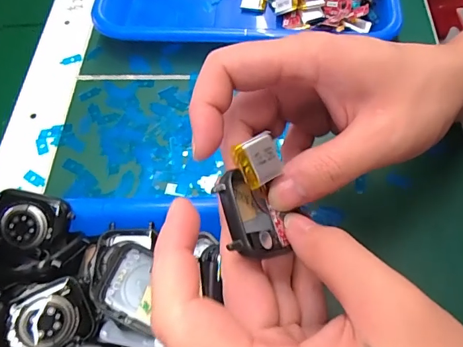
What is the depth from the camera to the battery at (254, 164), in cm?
16.9
